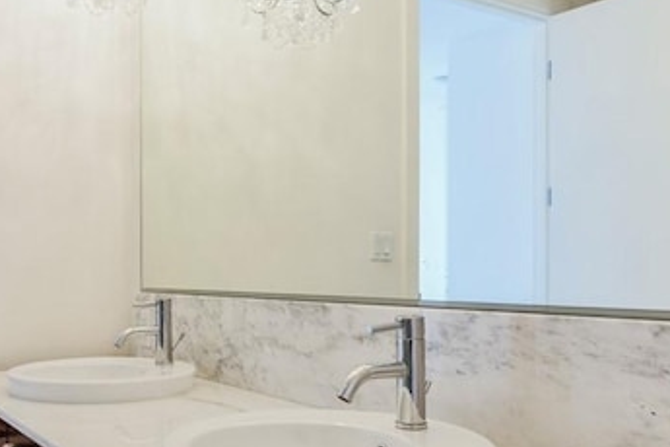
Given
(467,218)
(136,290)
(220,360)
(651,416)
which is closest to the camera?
(651,416)

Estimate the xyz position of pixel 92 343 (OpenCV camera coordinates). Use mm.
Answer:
(-743, 366, 2086)

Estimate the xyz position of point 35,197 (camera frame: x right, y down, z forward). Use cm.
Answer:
(-88, -8, 200)

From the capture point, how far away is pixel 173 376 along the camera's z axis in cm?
160

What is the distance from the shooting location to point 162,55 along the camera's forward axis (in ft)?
7.16

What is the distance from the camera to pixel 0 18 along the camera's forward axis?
1.97 m

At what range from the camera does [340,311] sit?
144 centimetres

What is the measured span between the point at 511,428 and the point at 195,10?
58.8 inches

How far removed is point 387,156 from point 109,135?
1079 mm

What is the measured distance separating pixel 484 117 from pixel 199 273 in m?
0.99

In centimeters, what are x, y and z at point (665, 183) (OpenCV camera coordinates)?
(43, -5, 102)

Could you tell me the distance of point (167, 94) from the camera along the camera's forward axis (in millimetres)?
2161

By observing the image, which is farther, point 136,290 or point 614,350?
point 136,290

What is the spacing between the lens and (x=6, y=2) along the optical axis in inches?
78.0

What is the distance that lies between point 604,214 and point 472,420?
0.37 m

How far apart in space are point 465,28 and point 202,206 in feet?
3.20

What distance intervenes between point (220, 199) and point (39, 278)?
589 mm

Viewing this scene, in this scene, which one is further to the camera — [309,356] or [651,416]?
[309,356]

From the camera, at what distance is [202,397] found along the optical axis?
62.7 inches

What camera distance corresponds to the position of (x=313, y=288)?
160 cm

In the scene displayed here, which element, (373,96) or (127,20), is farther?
(127,20)

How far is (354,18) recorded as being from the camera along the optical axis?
5.19ft

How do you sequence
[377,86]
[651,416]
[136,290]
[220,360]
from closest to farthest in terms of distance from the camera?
[651,416]
[377,86]
[220,360]
[136,290]
